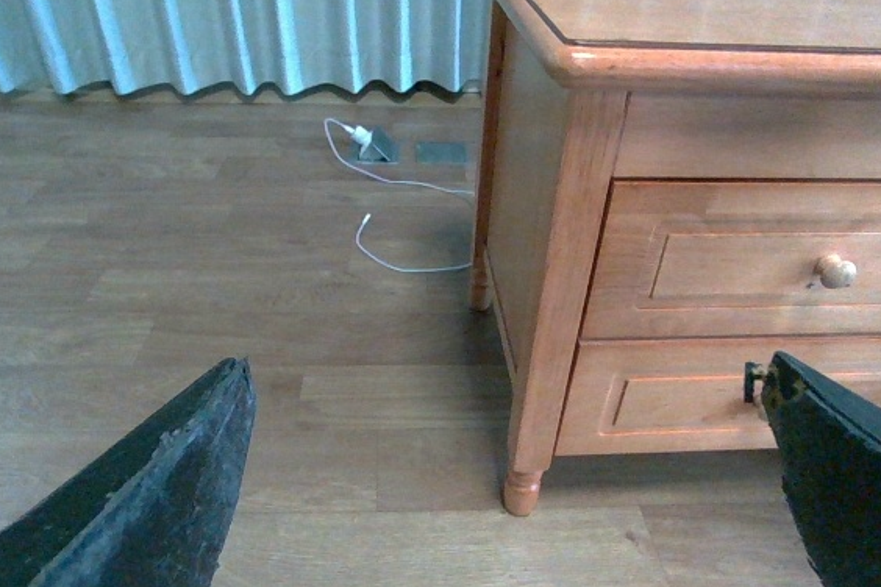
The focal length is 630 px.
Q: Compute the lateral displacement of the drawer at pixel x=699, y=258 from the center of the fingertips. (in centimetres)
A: right by 19.2 centimetres
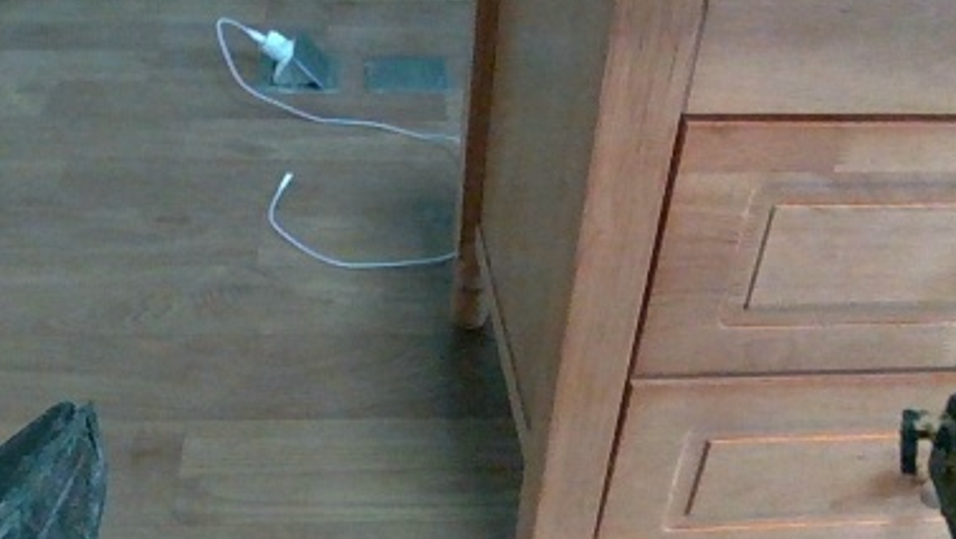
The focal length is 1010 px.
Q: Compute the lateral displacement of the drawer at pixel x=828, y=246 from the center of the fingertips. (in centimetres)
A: right by 19.3 centimetres
